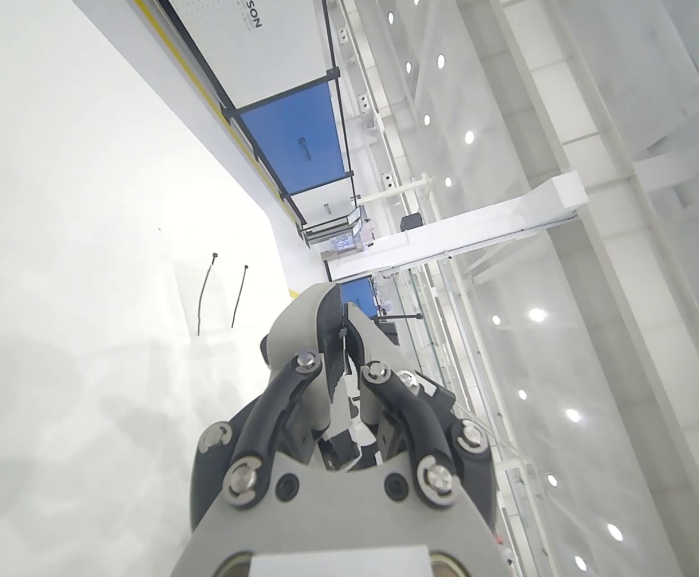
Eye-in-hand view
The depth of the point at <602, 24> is 8 ft.
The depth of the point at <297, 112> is 6 ft.
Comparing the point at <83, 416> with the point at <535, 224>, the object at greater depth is the point at <535, 224>.
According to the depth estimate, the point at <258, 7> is 4 ft from the camera.
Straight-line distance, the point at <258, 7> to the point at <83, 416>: 6 ft.
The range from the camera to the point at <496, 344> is 14 ft.
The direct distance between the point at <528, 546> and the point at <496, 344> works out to 10 ft.
